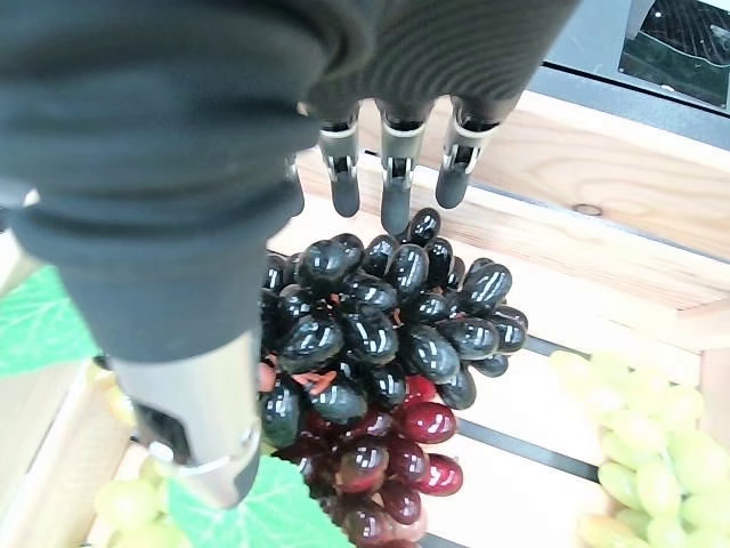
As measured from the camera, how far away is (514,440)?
23.4 cm

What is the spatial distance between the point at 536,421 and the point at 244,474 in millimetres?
219

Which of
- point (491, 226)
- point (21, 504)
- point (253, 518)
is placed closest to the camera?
point (253, 518)

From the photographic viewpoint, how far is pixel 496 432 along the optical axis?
23.5 centimetres

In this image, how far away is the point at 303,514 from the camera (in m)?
0.13

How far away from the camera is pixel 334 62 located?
0.06m

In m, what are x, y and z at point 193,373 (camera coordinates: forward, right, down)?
(0.065, -0.028, 0.015)

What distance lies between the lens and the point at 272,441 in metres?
0.17

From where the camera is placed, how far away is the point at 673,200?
7.82 inches

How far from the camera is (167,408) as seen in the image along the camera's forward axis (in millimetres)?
68

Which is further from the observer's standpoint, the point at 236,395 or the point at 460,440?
the point at 460,440

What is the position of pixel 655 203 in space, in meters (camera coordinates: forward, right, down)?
(0.205, 0.176, -0.050)

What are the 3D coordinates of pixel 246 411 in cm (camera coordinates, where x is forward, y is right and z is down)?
(7.7, -2.2, 2.6)

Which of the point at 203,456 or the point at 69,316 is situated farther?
the point at 69,316

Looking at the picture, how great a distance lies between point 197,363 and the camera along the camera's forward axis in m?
0.06

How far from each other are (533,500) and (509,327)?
0.371 feet

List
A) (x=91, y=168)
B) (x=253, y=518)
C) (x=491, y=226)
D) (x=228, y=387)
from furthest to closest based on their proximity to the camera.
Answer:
(x=491, y=226) > (x=253, y=518) > (x=228, y=387) > (x=91, y=168)

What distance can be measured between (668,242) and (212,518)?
27.6 cm

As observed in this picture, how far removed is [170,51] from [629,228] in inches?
10.22

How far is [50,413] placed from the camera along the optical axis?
18.0 cm

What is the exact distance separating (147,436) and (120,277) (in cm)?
3.8

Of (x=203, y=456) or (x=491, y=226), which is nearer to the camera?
(x=203, y=456)
